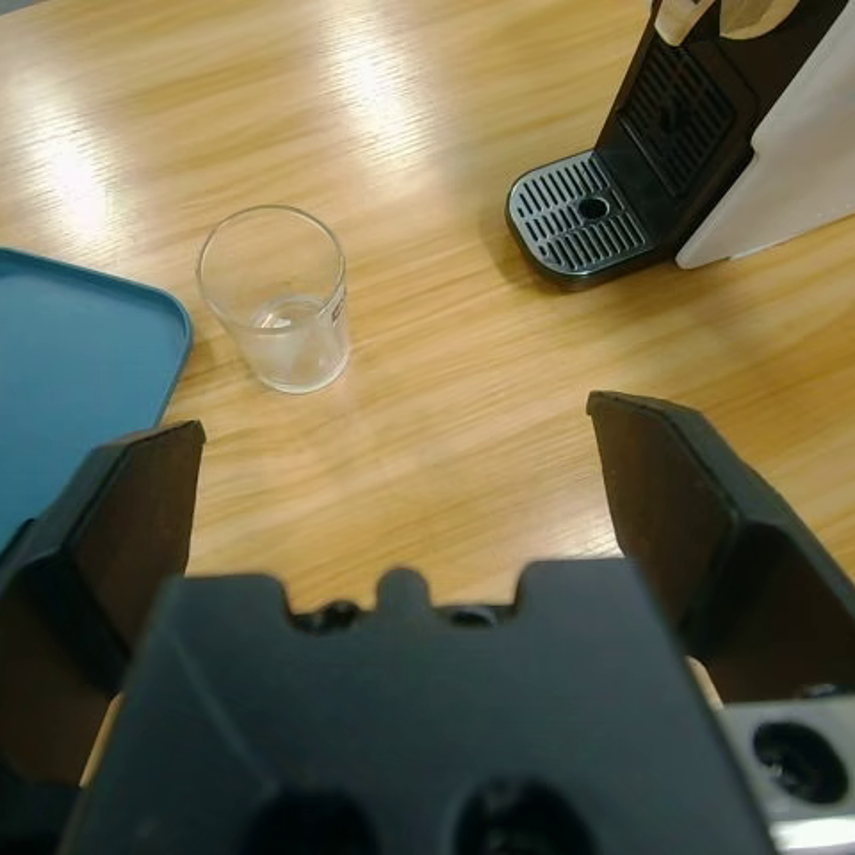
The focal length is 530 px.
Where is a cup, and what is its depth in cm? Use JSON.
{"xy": [271, 262], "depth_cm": 32.1}
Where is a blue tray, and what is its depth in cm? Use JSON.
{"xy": [32, 360], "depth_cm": 33.2}
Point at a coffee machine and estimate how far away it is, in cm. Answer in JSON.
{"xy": [765, 120], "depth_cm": 23.4}
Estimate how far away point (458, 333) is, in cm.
34.2
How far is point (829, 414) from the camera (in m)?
0.330
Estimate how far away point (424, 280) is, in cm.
35.2
